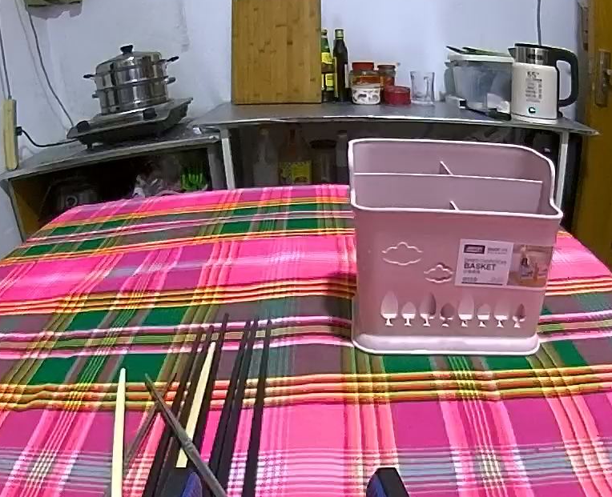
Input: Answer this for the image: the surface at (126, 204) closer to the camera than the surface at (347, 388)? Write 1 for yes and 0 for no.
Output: 0
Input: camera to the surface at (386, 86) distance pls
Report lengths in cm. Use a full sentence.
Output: Measured from the camera, the surface at (386, 86) is 166.7 centimetres away.
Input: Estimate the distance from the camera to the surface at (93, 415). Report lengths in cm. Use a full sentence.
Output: The estimated depth of the surface at (93, 415) from the camera is 30.8 centimetres.
